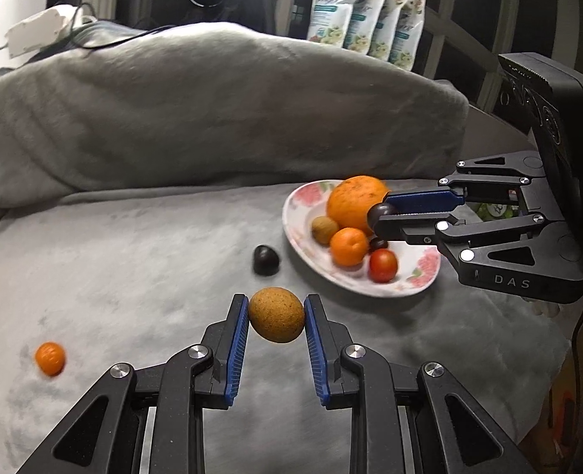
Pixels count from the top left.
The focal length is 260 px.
Depth ordering question: the point at 121,243 in front of the point at 379,159 relative to the camera?
Answer:
yes
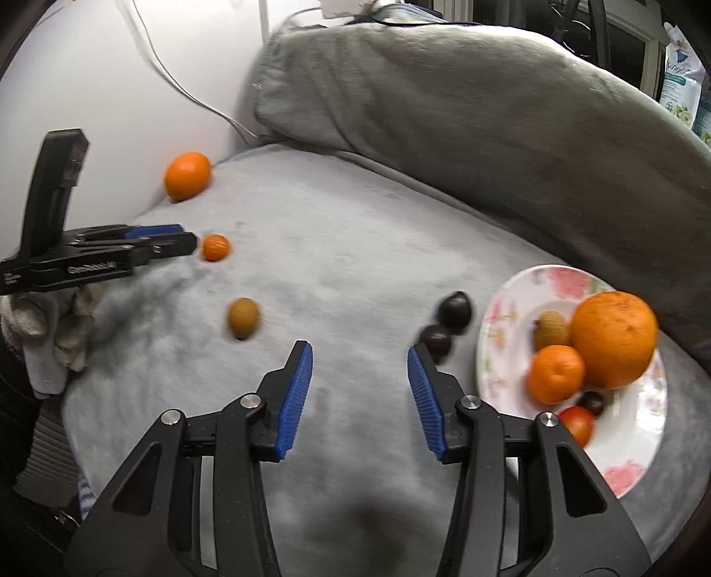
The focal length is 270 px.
Depth ordering question: the point at 517,441 in front of the point at 389,380 relative to the camera?
Answer:
yes
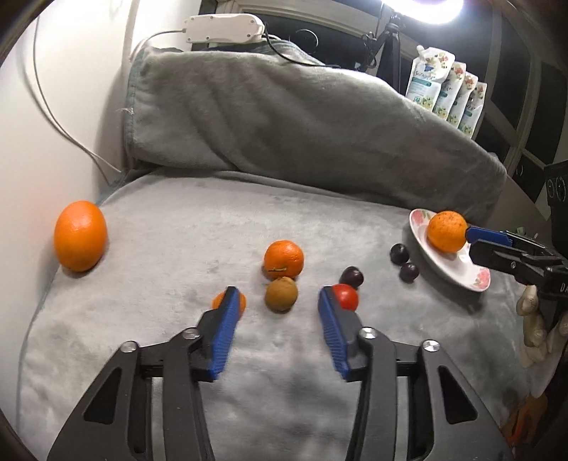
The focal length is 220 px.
Depth ordering question: the point at 301,163 in front of the point at 408,294 relative to the camera?
Answer:
no
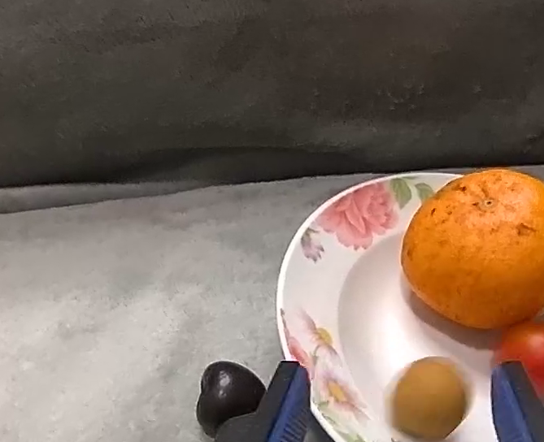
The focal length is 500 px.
Depth ordering question: the point at 56,45 in front of the point at 370,46 relative to the camera?
Answer:
yes
